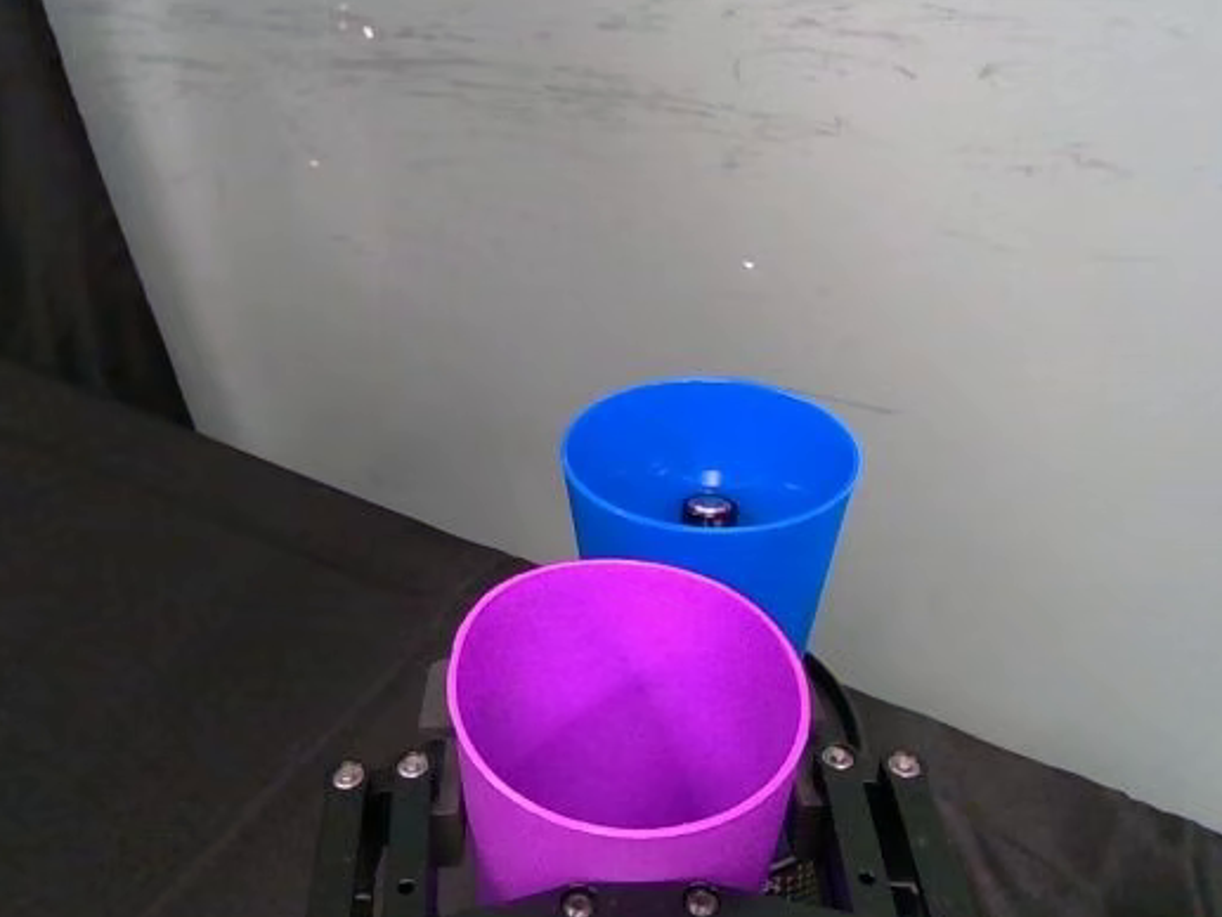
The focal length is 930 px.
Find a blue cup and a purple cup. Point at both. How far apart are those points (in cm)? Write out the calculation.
Blue cup: pixel (653, 450), depth ≈ 22.4 cm
Purple cup: pixel (627, 703), depth ≈ 15.0 cm
Offset across the image ≈ 3.8 cm
Depth offset = 22.4 - 15.0 = 7.4 cm
Total distance = √(offset across the image² + depth offset²) = √(3.8² + 7.4²) = 8.3 cm
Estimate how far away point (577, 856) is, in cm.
10.5
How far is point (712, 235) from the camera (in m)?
0.632
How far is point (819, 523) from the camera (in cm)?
18.1
